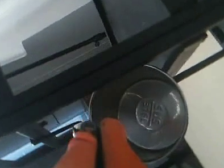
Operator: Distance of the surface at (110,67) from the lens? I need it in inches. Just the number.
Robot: 7.9
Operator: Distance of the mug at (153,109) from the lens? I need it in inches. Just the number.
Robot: 9.7
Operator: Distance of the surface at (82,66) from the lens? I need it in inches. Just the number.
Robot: 7.9
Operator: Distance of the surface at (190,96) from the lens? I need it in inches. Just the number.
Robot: 28.8
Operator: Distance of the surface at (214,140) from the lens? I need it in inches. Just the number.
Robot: 28.5
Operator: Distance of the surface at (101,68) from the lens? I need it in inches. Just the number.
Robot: 7.9
